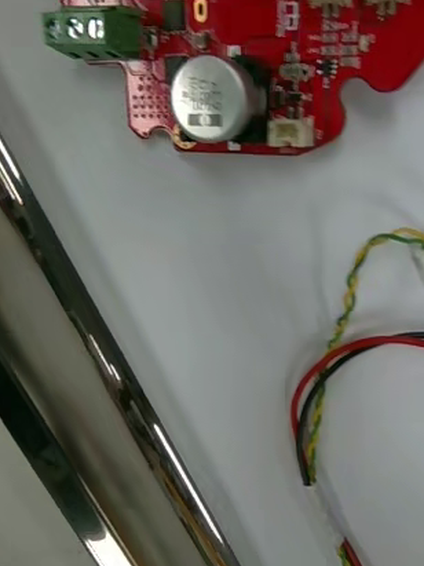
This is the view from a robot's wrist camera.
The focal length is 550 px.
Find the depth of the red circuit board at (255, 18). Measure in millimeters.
Approximately 116 mm
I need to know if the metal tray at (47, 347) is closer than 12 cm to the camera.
Nope
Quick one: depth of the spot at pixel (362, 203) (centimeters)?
Approximately 13.1 cm
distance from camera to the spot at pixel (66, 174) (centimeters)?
Approximately 14.7 cm
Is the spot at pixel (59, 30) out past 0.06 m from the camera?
Yep
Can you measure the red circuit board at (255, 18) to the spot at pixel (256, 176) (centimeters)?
Approximately 3.4 cm
